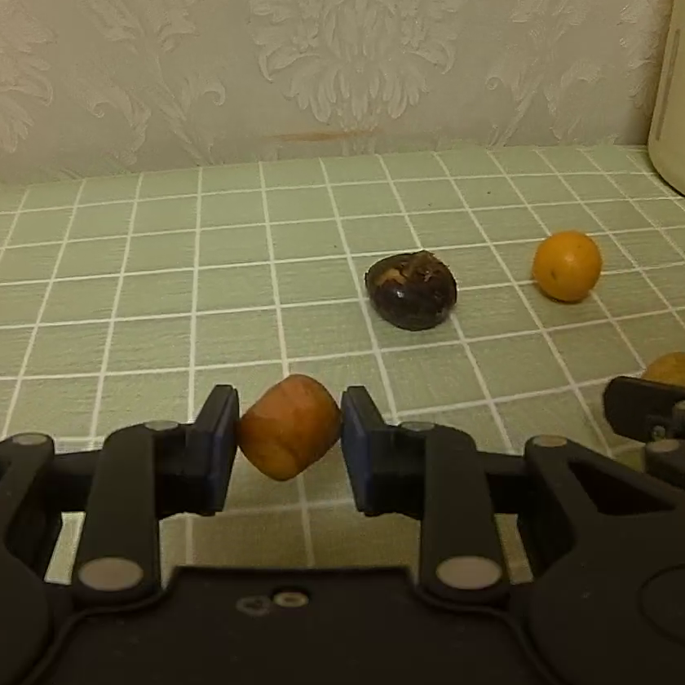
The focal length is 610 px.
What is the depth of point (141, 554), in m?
0.065
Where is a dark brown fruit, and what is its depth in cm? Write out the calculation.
Location: (411, 291)
Endpoints: (371, 305), (454, 278)
Span in the image = √((454 - 371)² + (305 - 278)²) = 87 px
Real span ≈ 3.8 cm
Distance from the camera = focal length · real span / span in the image = 610 · 3.8 / 87 = 26.6 cm
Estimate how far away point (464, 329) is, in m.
0.256
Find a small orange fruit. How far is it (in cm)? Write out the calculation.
Location: (289, 438)
Endpoints: (252, 465), (328, 391)
Span in the image = √((328 - 252)² + (465 - 391)²) = 106 px
Real span ≈ 2.6 cm
Distance from the camera = focal length · real span / span in the image = 610 · 2.6 / 106 = 15.0 cm
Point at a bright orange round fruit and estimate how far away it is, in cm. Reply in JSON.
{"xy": [566, 267], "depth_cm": 25.4}
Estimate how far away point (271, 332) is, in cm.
25.9
